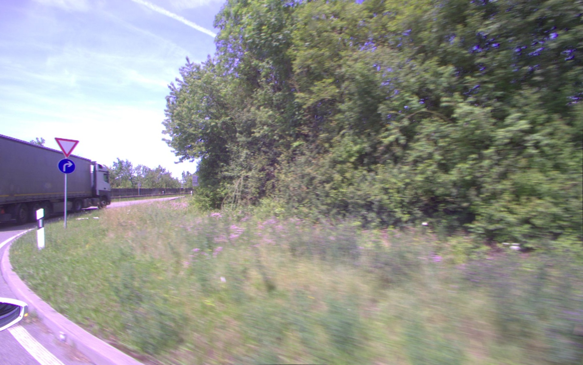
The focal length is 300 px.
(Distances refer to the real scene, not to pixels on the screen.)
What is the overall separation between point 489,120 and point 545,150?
1.38 metres

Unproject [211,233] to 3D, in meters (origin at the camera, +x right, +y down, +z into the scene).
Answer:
(-1.59, 0.87, 5.92)

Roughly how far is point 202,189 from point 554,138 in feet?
51.1

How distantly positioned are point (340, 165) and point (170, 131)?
37.4ft

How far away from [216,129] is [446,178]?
12.6 m

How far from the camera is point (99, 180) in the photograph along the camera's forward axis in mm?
25170

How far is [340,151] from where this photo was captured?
994 centimetres

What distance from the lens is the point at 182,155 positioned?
696 inches

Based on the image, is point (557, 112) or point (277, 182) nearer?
point (557, 112)

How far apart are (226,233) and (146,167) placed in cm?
6363

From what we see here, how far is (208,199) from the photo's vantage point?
17.5 metres

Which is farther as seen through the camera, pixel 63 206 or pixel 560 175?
pixel 63 206

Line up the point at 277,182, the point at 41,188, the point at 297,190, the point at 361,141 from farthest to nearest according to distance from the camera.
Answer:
1. the point at 41,188
2. the point at 277,182
3. the point at 297,190
4. the point at 361,141

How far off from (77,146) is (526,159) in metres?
15.2

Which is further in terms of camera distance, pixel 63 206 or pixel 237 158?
pixel 63 206

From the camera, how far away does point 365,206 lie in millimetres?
9516

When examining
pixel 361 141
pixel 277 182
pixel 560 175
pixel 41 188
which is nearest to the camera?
pixel 560 175

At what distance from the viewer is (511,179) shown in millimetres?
6821

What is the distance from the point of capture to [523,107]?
670 cm

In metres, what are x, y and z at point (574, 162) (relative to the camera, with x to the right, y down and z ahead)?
(5.80, -0.50, 6.11)

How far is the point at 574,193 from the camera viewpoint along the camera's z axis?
19.2ft

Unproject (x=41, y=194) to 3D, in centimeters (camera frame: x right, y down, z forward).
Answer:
(-1359, 35, 1617)

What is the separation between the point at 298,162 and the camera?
12.6m
